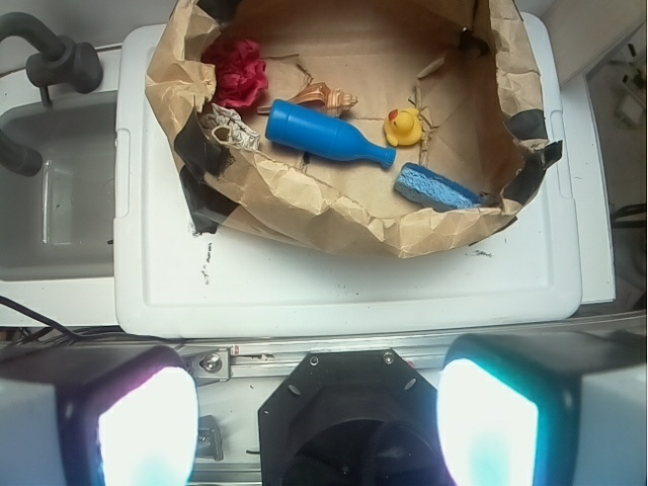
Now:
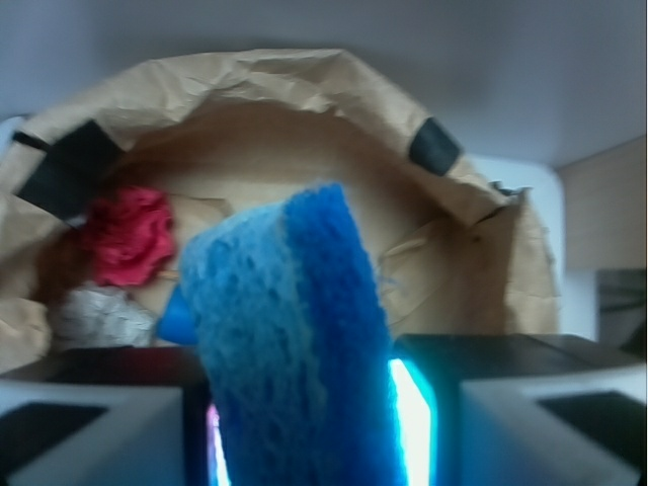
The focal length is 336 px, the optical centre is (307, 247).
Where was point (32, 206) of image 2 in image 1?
[205, 13]
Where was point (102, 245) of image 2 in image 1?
[227, 73]
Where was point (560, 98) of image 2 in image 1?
out of view
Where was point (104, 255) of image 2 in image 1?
[228, 80]
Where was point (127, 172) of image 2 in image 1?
[234, 39]
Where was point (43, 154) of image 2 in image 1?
out of view
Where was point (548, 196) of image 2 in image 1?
[537, 36]
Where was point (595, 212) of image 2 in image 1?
[570, 33]
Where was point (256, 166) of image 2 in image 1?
[317, 32]
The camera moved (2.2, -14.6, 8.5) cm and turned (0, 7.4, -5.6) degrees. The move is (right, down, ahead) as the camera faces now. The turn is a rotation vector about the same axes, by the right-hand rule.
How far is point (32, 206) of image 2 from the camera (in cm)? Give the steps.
Match in image 1: (205, 13)
Lens distortion: too large to triangulate
Depth by eye ≈ 11.4 cm
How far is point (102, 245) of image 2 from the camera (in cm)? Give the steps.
Match in image 1: (227, 73)
Lens distortion: small
Corrected for the turn = (227, 73) rotated by (0, -7.4, 5.6) degrees = (198, 57)
Shift in y = 57 − 245 = -188 px
Pixels from centre = 57 − 247 = -190 px
Depth = (focal length × move down − pixels from centre × move ahead) / shift = (336 × (-14.6) − (-190) × 8.5) / (-188) = (-4905.6 − (-1615)) / (-188) = -3290.6 / (-188) = 17.5 cm
